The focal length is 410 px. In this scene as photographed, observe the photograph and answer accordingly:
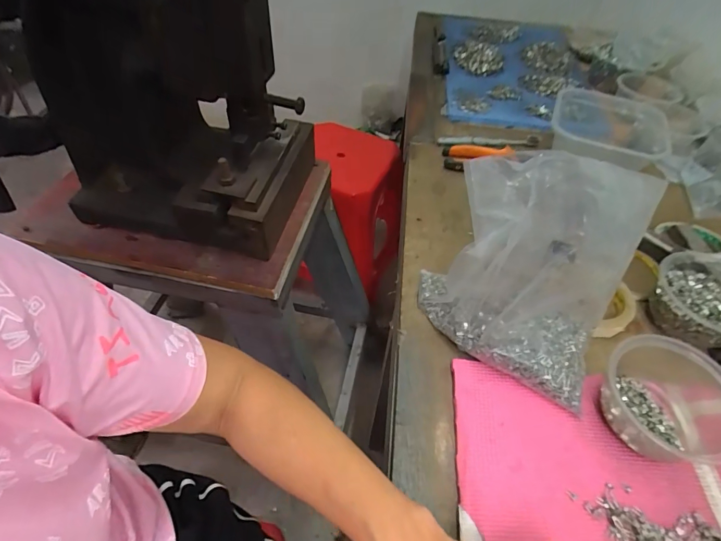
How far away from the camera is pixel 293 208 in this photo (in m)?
0.64

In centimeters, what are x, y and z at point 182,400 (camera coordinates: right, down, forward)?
(-12.6, 9.2, 28.8)

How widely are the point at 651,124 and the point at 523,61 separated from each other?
14.30 inches

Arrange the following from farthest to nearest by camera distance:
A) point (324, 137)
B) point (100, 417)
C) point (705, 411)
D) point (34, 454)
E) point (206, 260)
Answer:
point (324, 137) → point (206, 260) → point (705, 411) → point (100, 417) → point (34, 454)

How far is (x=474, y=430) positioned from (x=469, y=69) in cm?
77.0

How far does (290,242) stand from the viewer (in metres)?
0.60

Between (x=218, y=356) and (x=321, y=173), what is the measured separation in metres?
0.42

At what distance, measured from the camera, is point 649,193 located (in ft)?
1.22

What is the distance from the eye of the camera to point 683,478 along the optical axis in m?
0.37

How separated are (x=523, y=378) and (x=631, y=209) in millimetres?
188

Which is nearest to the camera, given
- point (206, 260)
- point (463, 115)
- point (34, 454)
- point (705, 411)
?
point (34, 454)

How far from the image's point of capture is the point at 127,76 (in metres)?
0.50

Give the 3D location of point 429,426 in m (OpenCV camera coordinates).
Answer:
(0.067, 0.152, 0.398)

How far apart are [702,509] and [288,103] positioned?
1.881 ft

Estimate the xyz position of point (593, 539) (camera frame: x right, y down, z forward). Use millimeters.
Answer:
(191, 221, 334)

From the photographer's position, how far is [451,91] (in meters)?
0.83

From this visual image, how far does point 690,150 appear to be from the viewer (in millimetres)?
703

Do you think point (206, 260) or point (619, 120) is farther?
point (619, 120)

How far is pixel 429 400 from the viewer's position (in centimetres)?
41.7

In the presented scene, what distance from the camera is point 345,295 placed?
1.01m

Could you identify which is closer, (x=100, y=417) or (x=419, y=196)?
(x=100, y=417)

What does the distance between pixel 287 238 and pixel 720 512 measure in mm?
553

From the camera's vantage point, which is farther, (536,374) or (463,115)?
(463,115)
